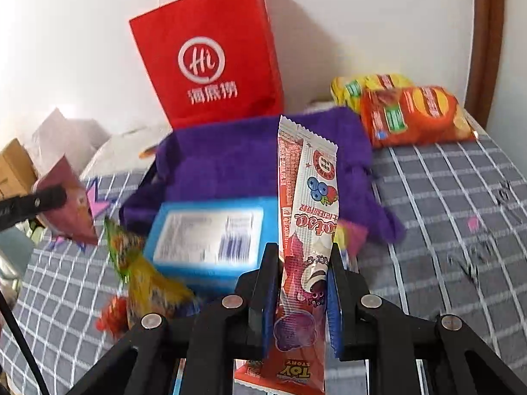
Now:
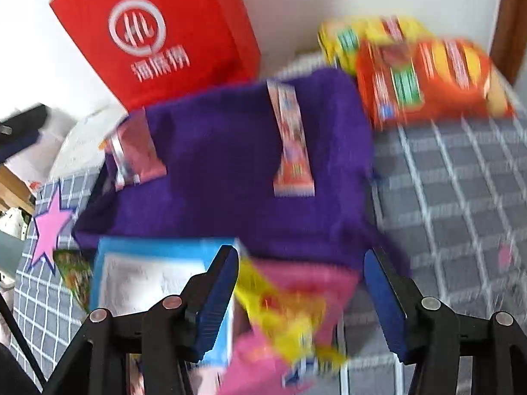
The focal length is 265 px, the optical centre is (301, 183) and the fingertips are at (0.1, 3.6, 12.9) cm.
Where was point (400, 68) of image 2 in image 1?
[390, 106]
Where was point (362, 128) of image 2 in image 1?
[364, 141]
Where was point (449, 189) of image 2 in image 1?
[428, 183]
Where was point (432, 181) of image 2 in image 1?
[414, 178]
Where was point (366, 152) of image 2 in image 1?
[367, 156]
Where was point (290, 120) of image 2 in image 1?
[312, 142]
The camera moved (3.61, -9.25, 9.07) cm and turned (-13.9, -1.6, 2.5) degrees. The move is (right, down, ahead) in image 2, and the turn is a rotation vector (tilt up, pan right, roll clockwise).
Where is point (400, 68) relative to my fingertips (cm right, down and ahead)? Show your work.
In image 1: (390, 106)
Lens distortion: too large to triangulate
Estimated depth ≈ 24.9 cm
Right of the camera ≈ 10.5 cm
Down from the camera ≈ -12.3 cm
Offset = (right, down, depth) − fingertips = (10.5, -12.3, 24.9) − (0.1, 3.6, 12.9) = (10.4, -15.9, 12.0) cm
Would the fingertips close on that exact spot? no
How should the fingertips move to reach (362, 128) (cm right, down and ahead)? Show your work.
In image 1: (364, 141)
Lens distortion: small
Without the rotation = (364, 141) rotated by (13.9, 1.6, -2.5) degrees = (373, 67)
Parallax in y = 67 − 128 = -61 px
Pixels from centre = 67 − 183 = -116 px
Depth = (focal length × move down − pixels from centre × move ahead) ÷ parallax = (265 × (-9.25) − (-116) × 9.07) ÷ (-61) = (-2451.25 − (-1052.12)) ÷ (-61) = -1399.13 ÷ (-61) = 22.9 cm
Right of the camera ≈ 5.4 cm
Down from the camera ≈ -4.9 cm
Offset = (right, down, depth) − fingertips = (5.4, -4.9, 22.9) − (0.1, 3.6, 12.9) = (5.3, -8.5, 10.0) cm
Would the fingertips close on that exact spot? no
